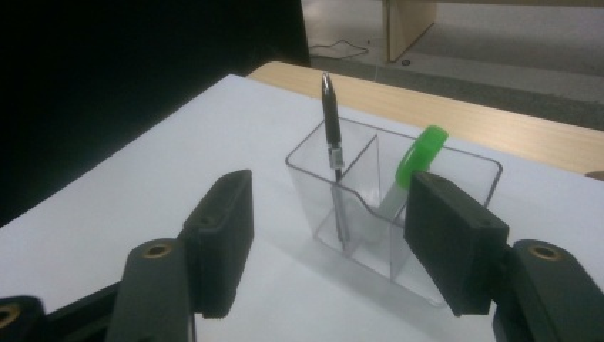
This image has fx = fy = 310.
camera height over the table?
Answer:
approximately 25.2 centimetres
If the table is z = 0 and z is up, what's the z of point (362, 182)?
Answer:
approximately 7.2 centimetres
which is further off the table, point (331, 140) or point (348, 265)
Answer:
point (331, 140)
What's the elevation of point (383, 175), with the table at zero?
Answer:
approximately 6.1 centimetres
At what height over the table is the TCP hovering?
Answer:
approximately 16.5 centimetres
